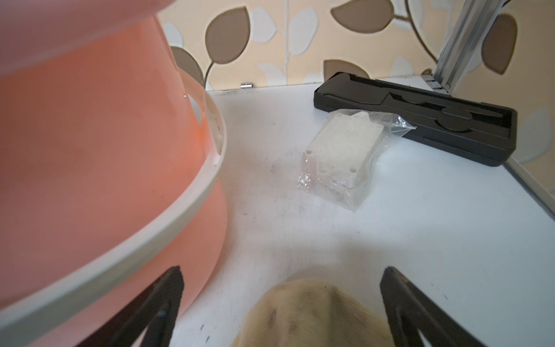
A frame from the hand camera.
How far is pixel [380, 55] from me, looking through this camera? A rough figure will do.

39 cm.

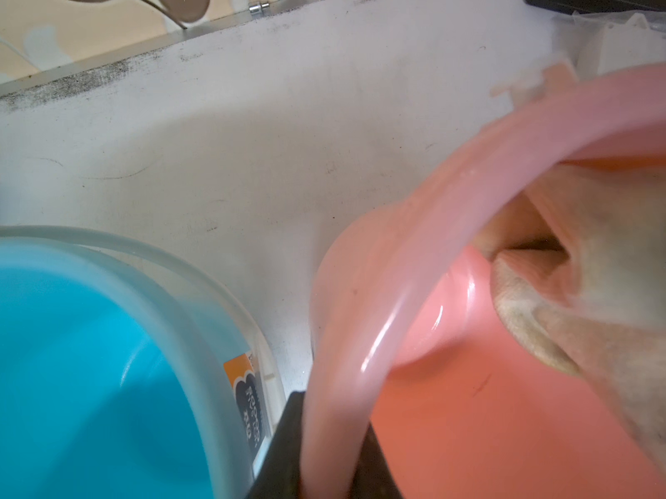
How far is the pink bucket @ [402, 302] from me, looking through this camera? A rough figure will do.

6 cm.

